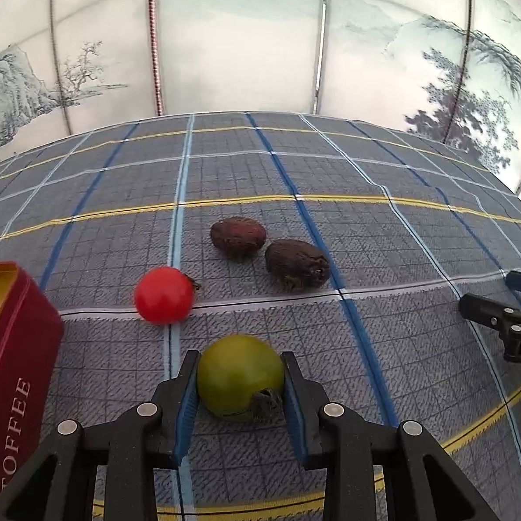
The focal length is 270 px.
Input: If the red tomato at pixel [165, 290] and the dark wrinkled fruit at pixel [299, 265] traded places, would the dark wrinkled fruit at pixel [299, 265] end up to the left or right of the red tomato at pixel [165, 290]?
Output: left
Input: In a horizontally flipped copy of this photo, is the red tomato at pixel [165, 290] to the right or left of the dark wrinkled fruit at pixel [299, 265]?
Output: right
